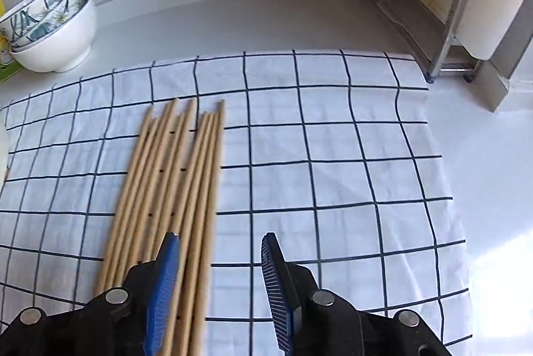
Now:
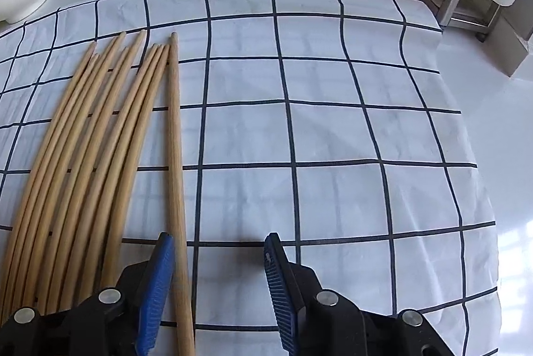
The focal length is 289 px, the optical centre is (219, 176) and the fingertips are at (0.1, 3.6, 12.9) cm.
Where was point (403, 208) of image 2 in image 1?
[391, 234]
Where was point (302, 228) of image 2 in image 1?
[321, 251]
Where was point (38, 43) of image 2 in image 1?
[97, 100]
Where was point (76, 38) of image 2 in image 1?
[134, 99]
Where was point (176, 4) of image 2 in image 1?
[220, 77]
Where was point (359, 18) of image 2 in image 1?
[362, 86]
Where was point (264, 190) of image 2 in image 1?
[296, 227]
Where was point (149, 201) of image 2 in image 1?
[217, 237]
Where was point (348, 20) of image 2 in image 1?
[354, 89]
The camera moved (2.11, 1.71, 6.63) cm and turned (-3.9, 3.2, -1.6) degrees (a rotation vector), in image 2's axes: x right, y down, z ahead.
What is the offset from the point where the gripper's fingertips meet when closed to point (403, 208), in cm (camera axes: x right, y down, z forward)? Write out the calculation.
Same point in image 1: (391, 234)
Lens distortion: too large to triangulate
Depth by eye ≈ 12.4 cm
Right of the camera ≈ 9.3 cm
Down from the camera ≈ 1.6 cm
From the fingertips = (right, down, depth) − fingertips = (9.3, 1.6, 12.4) − (0.1, 3.6, 12.9) = (9.2, -2.0, -0.5) cm
Would the fingertips close on that exact spot? no
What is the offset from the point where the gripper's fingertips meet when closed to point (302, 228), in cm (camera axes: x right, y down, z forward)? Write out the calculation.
Same point in image 1: (321, 251)
Lens distortion: small
Without the rotation = (321, 251) rotated by (3.9, -3.2, 1.6) degrees = (300, 232)
Parallax in y = 232 − 228 = 4 px, too small to triangulate
Depth by eye ≈ 12.9 cm
Right of the camera ≈ 3.9 cm
Down from the camera ≈ 2.4 cm
From the fingertips = (right, down, depth) − fingertips = (3.9, 2.4, 12.9) − (0.1, 3.6, 12.9) = (3.8, -1.2, 0.0) cm
Would the fingertips close on that exact spot? maybe
